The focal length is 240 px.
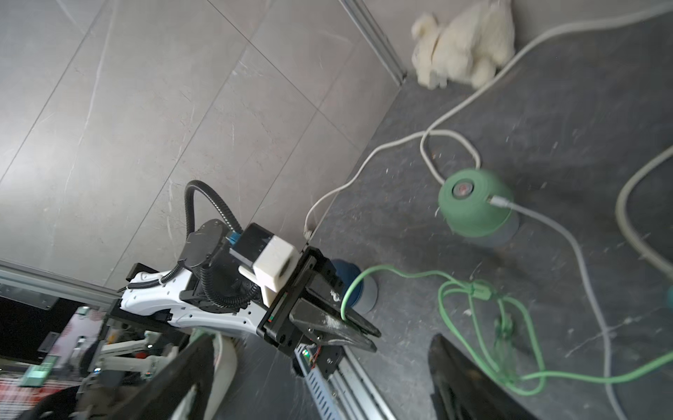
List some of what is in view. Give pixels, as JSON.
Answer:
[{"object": "white cable", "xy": [504, 202]}]

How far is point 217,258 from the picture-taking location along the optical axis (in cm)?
23.9

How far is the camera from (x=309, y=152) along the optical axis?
779 millimetres

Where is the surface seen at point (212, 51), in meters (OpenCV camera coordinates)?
(-0.281, -0.373, 0.593)

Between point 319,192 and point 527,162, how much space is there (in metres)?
0.570

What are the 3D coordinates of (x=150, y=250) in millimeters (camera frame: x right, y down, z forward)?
(-484, 104, 657)

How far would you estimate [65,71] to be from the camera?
494 mm

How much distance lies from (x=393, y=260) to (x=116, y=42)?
74.8 cm

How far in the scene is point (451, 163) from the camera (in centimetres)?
49.9

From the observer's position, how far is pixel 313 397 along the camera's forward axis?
1.640 feet

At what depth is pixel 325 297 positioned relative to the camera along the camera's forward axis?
9.53 inches

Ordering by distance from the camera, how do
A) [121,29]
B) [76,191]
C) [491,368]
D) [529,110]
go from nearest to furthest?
1. [491,368]
2. [529,110]
3. [121,29]
4. [76,191]

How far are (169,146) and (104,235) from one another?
0.269 metres

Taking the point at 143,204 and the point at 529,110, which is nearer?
the point at 529,110

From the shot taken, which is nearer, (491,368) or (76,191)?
(491,368)

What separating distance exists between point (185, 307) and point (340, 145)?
2.111ft

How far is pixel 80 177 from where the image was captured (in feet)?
1.807

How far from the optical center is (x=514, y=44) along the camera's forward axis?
0.510 m
